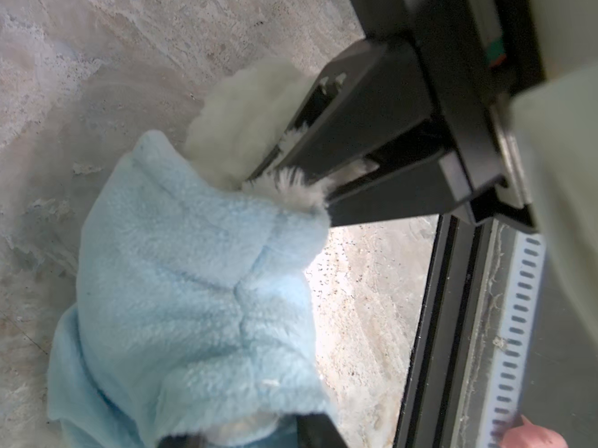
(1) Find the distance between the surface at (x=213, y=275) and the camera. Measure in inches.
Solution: 3.4 inches.
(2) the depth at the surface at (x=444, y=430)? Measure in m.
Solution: Estimated at 0.317 meters.
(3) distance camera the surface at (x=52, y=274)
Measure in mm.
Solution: Estimated at 206 millimeters.
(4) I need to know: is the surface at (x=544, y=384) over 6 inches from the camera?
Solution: yes
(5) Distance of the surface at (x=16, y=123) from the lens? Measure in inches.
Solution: The surface at (x=16, y=123) sits about 7.9 inches away.
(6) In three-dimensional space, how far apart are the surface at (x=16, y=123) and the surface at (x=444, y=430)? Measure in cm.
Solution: I get 45.5 centimeters.
